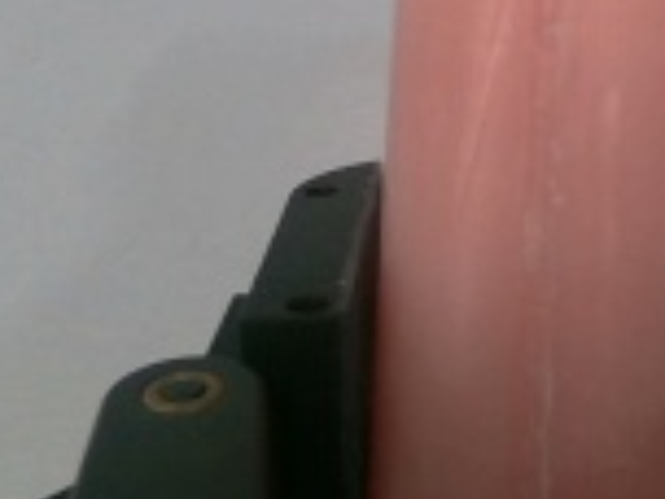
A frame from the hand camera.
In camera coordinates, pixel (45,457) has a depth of 13.0 centimetres.
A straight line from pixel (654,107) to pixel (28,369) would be 9.0 centimetres long.
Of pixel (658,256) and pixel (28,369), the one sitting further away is pixel (28,369).
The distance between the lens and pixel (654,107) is 7.7 centimetres.
